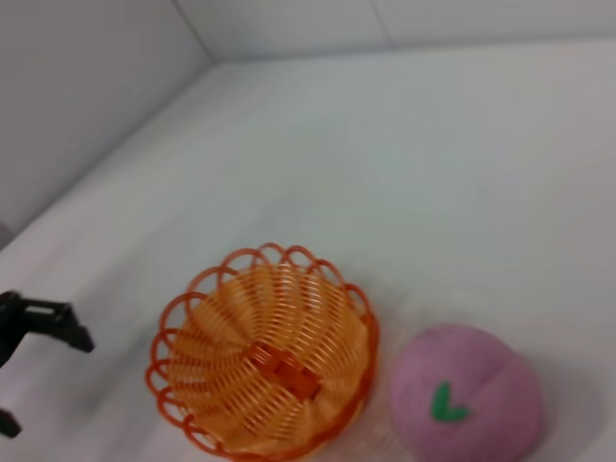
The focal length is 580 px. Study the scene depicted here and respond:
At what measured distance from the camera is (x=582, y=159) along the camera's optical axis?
0.361 m

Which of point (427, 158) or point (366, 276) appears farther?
point (427, 158)

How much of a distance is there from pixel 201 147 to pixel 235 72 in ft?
0.654

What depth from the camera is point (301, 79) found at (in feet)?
2.302

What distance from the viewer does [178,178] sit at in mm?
673

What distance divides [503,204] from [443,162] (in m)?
0.078

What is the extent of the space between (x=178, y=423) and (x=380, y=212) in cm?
20.4

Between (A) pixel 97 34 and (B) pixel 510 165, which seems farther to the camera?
(A) pixel 97 34

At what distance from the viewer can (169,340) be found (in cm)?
39.3

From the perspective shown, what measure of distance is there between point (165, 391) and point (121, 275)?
0.830ft

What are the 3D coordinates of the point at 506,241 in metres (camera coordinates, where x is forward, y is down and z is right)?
(0.344, 0.005, 0.113)

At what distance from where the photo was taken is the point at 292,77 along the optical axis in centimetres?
72.5

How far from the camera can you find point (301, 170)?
0.535 m

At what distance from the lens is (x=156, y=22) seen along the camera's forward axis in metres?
0.887

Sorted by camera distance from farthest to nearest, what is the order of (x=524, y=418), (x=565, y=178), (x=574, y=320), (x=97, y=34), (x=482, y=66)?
(x=97, y=34), (x=482, y=66), (x=565, y=178), (x=574, y=320), (x=524, y=418)

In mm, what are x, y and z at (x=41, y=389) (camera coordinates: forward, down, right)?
(498, 133, -230)

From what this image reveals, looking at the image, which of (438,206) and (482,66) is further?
(482,66)

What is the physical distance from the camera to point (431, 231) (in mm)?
384

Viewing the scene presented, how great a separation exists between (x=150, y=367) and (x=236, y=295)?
74 millimetres

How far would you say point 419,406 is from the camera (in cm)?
25.0

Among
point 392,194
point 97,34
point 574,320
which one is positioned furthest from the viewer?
point 97,34

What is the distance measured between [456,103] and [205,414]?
31.4cm

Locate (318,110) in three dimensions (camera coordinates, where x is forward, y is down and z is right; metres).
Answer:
(0.614, -0.129, 0.004)
